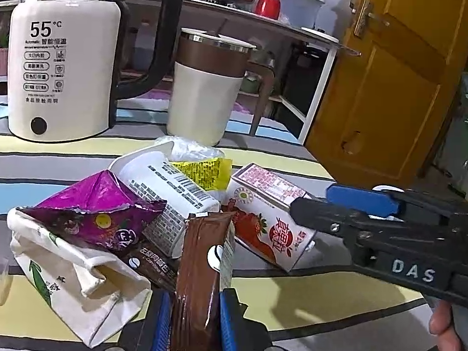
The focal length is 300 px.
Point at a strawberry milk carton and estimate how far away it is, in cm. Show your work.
Pixel: (259, 197)
Edge pixels: (249, 249), (287, 181)
Size in the image = √((287 − 249)² + (249 − 181)²) = 78 px
Real size ≈ 6.0 cm
Distance from the camera = focal length × real size / size in the image = 300 × 6.0 / 78 = 23.1 cm
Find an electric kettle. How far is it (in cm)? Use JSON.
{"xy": [69, 18], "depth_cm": 22.4}
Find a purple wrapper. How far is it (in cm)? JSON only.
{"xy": [98, 210], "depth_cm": 14.7}
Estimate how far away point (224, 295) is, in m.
0.116
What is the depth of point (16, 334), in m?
0.134
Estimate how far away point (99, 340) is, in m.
0.145
